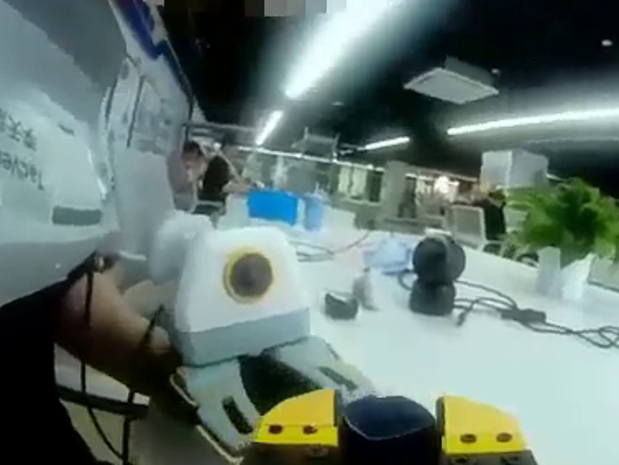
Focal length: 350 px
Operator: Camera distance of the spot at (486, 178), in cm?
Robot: 448.6 centimetres.
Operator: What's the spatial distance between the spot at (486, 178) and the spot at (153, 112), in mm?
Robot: 4498 millimetres.
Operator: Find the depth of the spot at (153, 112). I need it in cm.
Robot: 357.3 centimetres.
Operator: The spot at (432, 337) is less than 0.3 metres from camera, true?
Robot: No.
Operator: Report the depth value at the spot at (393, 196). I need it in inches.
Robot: 206.1 inches.
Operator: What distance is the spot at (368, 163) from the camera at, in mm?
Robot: 5377 millimetres.
